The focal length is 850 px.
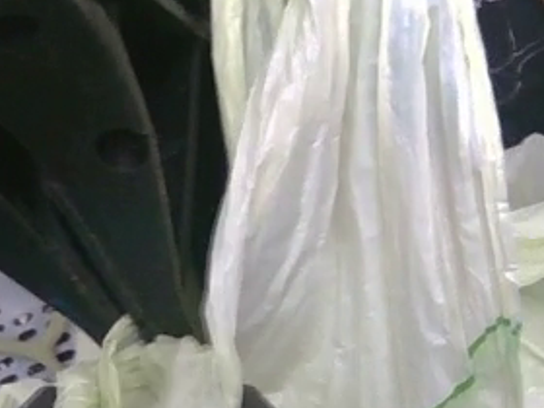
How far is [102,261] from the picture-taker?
14.6cm

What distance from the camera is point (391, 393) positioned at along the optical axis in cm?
13.2

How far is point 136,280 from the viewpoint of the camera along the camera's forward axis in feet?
0.48

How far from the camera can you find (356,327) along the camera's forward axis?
13.1cm

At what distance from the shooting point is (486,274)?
13.3 cm

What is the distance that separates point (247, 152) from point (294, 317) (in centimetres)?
2.6

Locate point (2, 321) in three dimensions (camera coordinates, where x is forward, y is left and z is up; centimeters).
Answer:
(40.6, 13.5, -5.9)

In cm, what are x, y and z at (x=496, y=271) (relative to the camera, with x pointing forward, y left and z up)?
(13.3, -3.4, -1.1)

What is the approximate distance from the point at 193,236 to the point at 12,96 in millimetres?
51

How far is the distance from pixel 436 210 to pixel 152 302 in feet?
0.17

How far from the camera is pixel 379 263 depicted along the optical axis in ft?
0.43

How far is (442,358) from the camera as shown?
0.13 meters

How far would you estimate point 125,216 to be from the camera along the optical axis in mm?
137

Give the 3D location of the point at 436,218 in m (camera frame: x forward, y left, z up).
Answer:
(0.131, -0.024, -0.003)

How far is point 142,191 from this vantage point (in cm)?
13.3

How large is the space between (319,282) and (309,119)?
25mm

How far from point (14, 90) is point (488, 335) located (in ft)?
0.26
